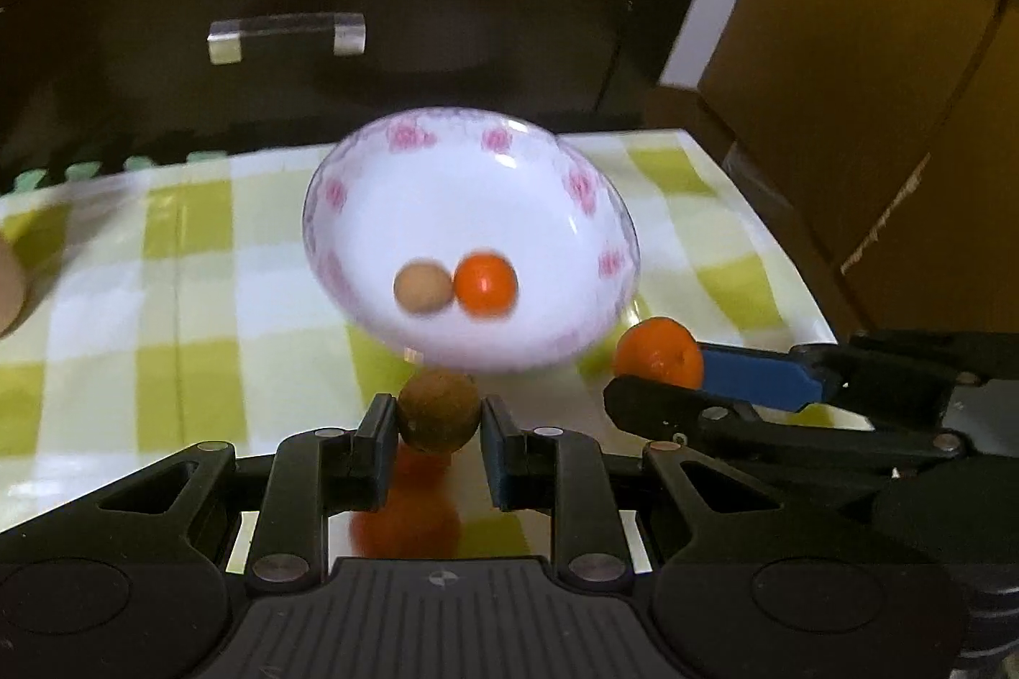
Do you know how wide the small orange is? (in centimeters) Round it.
My estimate is 3 centimeters.
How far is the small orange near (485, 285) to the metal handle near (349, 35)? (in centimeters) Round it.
About 16 centimeters apart.
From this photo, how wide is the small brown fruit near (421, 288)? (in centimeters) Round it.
Somewhere near 3 centimeters.
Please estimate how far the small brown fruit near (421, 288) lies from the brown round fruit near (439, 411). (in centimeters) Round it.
roughly 12 centimeters
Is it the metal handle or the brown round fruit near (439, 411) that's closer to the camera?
That would be the brown round fruit.
